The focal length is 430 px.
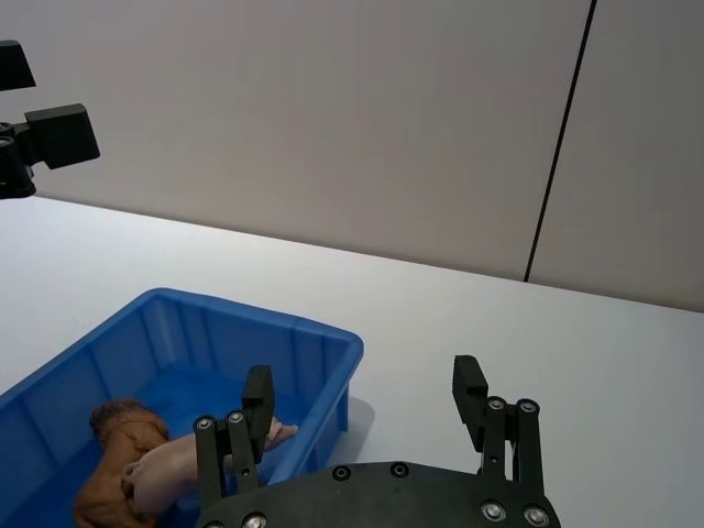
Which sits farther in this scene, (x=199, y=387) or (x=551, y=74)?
(x=551, y=74)

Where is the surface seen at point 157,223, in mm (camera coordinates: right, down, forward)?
(-263, -56, 589)

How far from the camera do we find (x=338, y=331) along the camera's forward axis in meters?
0.292

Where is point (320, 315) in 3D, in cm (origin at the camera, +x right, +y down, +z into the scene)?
(-2.9, 5.0, 42.8)

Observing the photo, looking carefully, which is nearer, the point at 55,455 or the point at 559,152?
the point at 55,455

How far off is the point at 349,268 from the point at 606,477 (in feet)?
1.003

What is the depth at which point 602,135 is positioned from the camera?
1.299 ft

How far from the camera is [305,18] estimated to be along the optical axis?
0.434 metres

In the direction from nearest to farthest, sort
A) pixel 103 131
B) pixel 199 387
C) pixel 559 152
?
pixel 199 387, pixel 559 152, pixel 103 131

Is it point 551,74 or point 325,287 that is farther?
point 325,287

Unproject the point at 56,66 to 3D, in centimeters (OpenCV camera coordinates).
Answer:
(-37.5, -25.3, 54.8)

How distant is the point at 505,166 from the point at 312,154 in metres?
0.211

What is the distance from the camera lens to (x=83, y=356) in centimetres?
28.1

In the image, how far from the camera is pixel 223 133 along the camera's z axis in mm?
523

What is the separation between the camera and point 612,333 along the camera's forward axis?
1.323 feet

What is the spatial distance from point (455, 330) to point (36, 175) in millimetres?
655

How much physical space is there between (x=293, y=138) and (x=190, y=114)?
136 mm

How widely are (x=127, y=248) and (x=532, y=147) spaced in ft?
1.564

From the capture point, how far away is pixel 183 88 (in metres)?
0.511

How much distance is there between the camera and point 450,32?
0.399 meters

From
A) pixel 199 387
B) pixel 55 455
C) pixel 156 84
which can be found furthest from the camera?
pixel 156 84

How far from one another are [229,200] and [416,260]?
25.3 cm

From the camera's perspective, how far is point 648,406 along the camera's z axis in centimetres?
33.1
